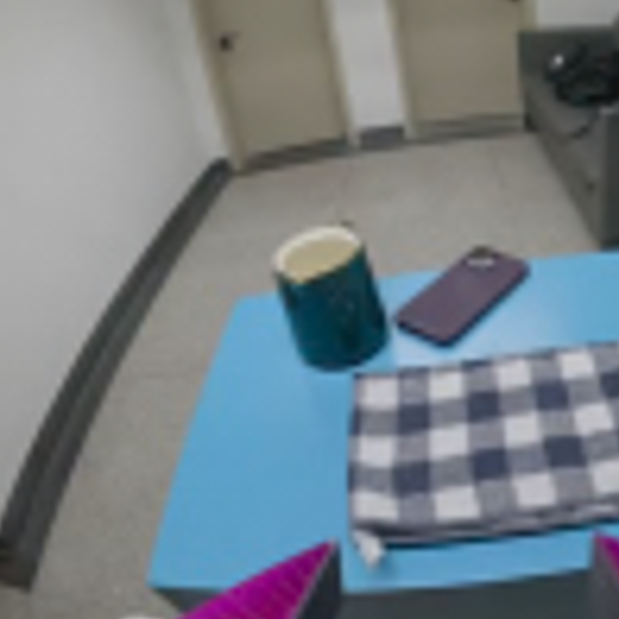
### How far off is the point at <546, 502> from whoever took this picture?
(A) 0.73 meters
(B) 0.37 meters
B

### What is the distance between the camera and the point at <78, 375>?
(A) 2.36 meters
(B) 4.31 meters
A

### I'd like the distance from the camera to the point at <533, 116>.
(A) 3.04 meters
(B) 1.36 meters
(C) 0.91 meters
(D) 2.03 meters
A

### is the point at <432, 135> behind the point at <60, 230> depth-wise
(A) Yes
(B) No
A

